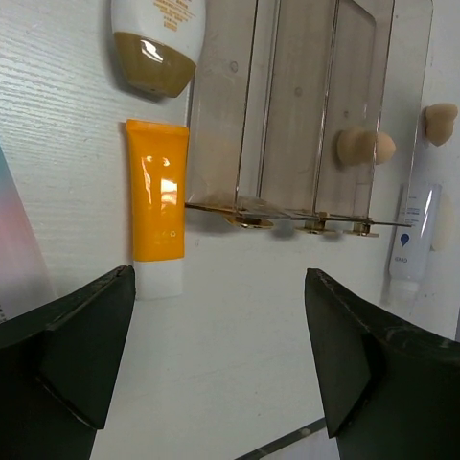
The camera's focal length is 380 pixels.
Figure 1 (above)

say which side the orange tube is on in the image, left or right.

left

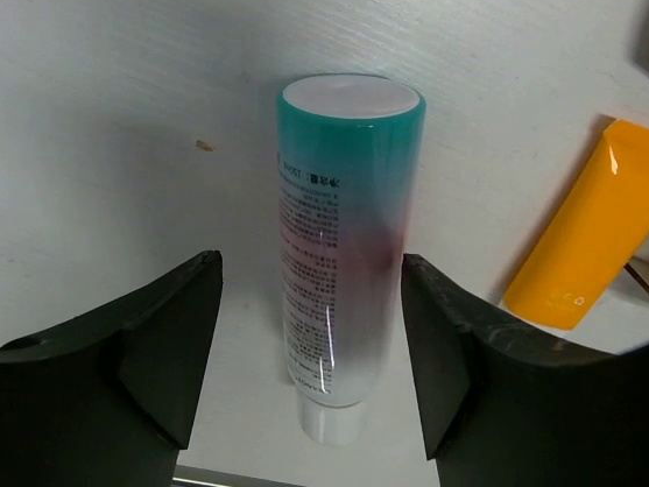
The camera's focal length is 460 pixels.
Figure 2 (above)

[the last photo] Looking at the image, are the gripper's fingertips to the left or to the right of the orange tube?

left

